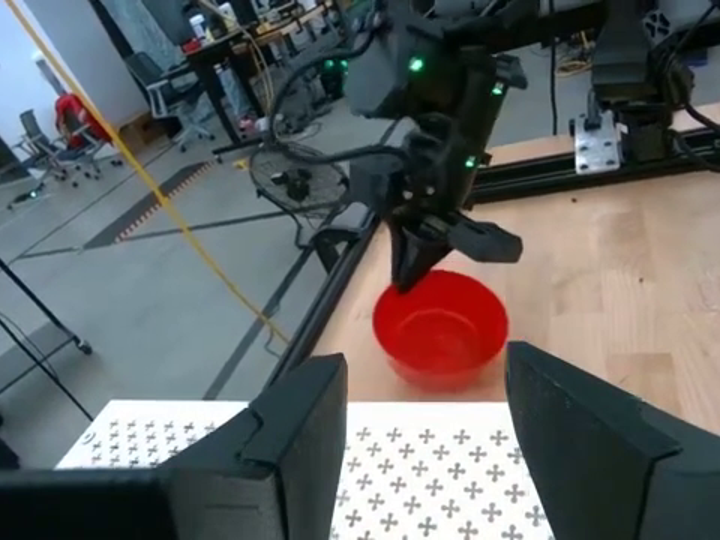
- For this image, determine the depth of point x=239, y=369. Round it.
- About 202 centimetres.
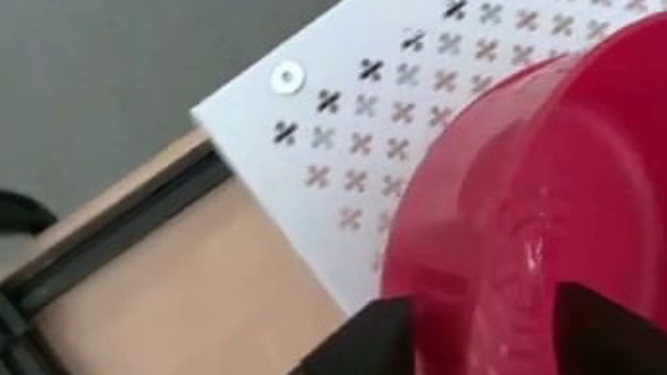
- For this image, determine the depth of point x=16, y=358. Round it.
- About 34 centimetres.
